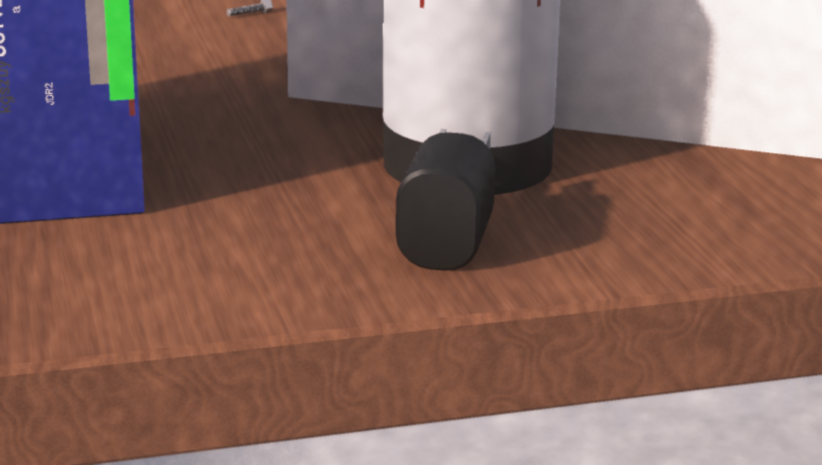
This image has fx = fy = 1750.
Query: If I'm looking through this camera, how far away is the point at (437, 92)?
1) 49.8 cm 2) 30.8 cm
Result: 1
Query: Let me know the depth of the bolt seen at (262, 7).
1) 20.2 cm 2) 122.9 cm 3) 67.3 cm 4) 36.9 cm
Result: 3
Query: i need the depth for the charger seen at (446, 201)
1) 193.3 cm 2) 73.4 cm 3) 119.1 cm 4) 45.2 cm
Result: 4
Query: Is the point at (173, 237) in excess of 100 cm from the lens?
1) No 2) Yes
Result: 1
